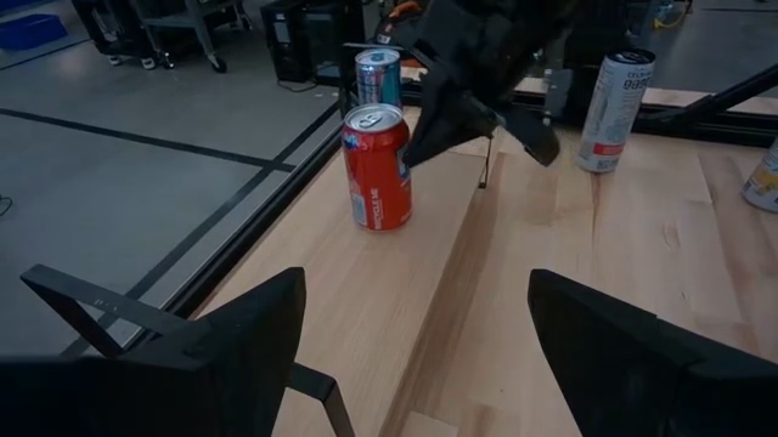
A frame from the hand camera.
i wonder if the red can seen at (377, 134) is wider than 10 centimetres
nope
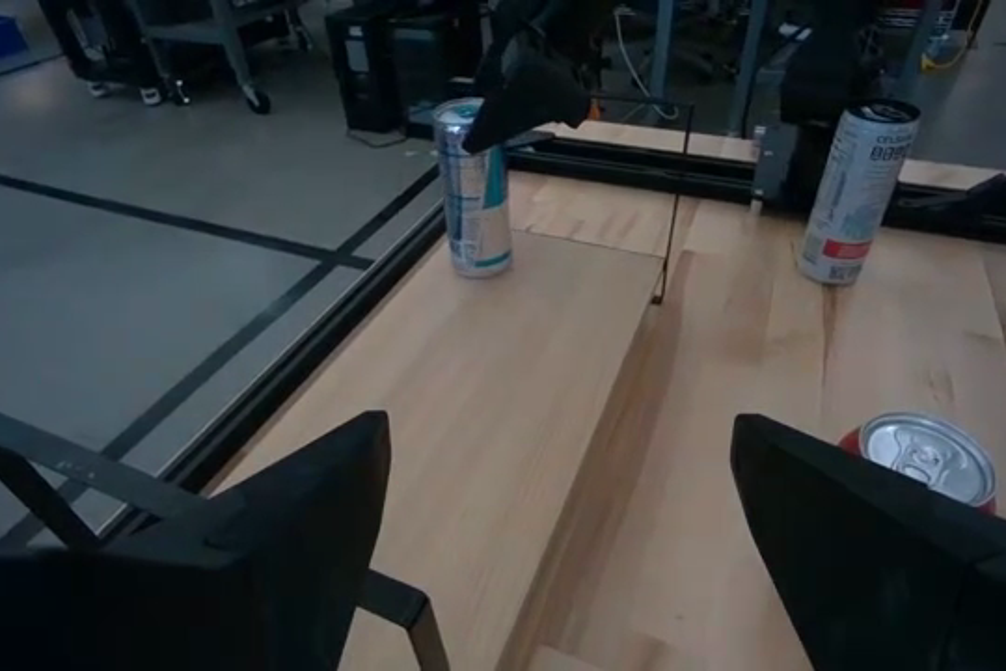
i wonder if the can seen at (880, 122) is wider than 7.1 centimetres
nope
